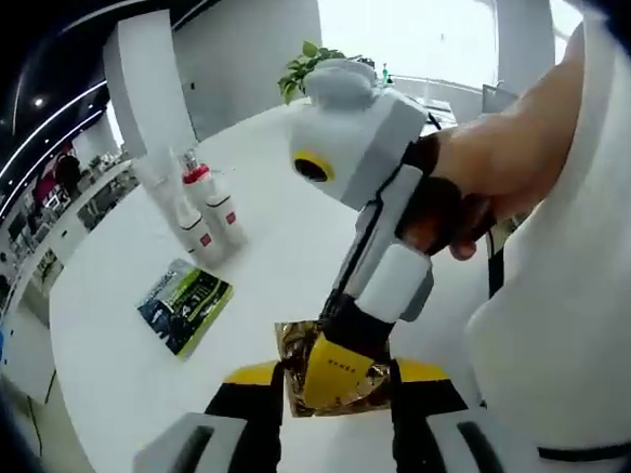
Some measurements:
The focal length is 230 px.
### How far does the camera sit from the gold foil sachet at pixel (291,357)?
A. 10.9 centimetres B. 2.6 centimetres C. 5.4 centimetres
A

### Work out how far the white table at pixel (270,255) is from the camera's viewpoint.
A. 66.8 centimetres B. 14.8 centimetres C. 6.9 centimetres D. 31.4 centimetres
D

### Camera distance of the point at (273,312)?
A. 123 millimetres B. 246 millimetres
B

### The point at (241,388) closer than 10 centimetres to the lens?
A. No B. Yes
B

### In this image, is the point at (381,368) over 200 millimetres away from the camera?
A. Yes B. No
B

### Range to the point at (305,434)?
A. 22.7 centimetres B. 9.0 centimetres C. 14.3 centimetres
C

